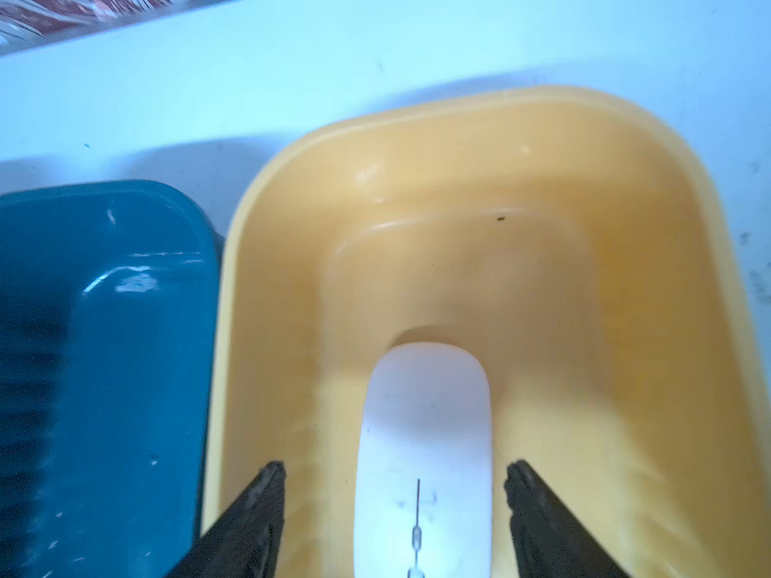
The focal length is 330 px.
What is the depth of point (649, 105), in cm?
17.3
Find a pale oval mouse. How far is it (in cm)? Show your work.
Position in the image: (425, 433)
Edges: (357, 465), (492, 466)
Size in the image = sqrt((492 - 357)^2 + (466 - 465)^2) = 135 px
Actual size ≈ 5.5 cm
Depth = focal length * actual size / size in the image = 330 * 5.5 / 135 = 13.4 cm
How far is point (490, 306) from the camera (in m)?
0.165
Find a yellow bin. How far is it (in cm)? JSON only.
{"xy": [489, 127], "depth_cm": 12.6}
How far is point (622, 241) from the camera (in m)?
0.141
